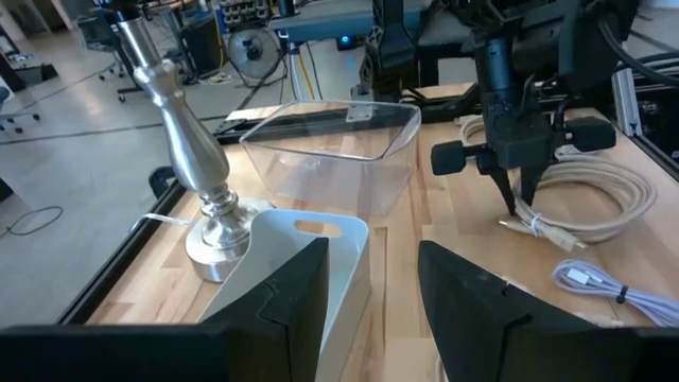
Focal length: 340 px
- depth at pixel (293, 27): 1.0 m
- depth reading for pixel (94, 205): 2.3 m
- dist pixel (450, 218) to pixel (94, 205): 2.6 m
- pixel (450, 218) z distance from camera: 0.5 m
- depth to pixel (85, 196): 2.4 m
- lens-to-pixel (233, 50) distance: 3.9 m
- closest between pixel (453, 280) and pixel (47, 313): Pixel (453, 280)
